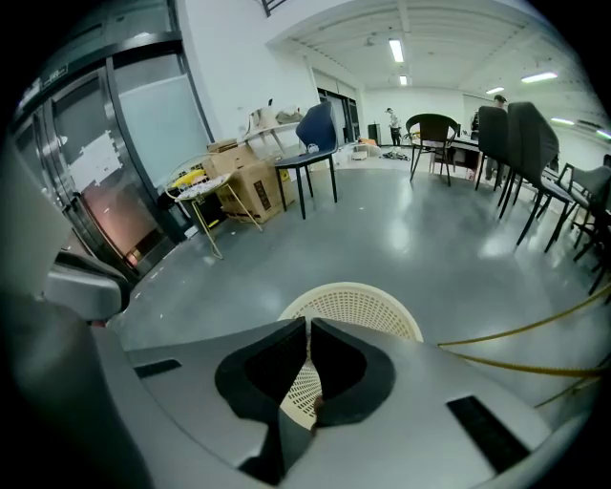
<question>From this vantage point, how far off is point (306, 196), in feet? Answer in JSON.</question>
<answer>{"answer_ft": 5.2}</answer>
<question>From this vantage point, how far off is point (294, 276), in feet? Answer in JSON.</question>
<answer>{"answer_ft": 2.4}</answer>
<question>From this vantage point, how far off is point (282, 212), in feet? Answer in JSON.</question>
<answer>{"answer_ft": 4.5}</answer>
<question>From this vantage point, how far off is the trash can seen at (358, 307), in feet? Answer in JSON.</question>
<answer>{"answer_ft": 0.9}</answer>
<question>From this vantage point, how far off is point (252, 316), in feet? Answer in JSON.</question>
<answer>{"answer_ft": 2.0}</answer>
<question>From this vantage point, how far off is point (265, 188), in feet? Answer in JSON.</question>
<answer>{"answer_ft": 3.9}</answer>
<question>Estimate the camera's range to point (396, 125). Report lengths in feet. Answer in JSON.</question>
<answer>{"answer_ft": 14.1}</answer>
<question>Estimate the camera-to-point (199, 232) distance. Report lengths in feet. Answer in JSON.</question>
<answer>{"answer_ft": 5.3}</answer>
